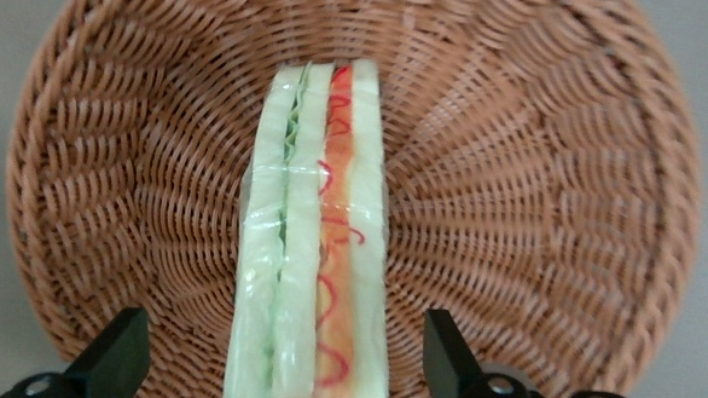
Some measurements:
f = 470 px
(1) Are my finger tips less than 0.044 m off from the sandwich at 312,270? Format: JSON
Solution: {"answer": true}
